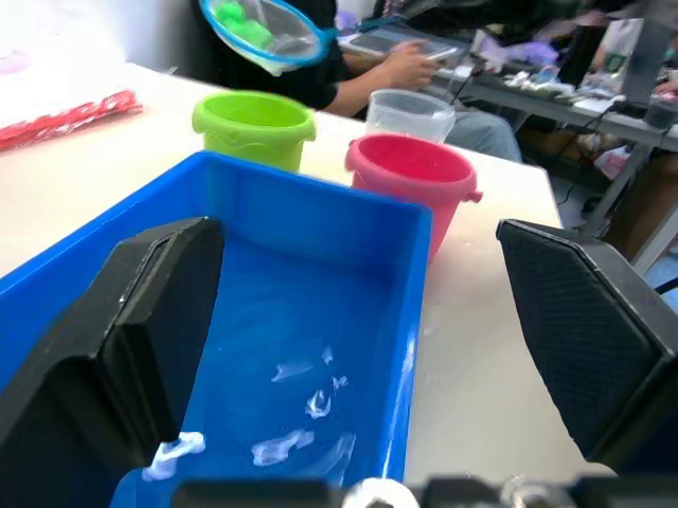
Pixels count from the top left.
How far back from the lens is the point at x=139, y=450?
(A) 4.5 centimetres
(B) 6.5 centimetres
B
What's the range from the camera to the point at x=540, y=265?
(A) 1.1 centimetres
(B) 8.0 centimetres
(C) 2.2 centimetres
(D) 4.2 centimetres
B
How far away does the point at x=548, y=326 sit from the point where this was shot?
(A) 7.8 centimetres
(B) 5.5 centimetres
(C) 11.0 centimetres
A
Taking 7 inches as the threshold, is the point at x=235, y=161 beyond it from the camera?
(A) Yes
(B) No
A
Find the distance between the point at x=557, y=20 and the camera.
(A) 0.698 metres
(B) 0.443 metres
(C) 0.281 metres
C
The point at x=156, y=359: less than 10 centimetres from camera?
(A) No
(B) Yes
B
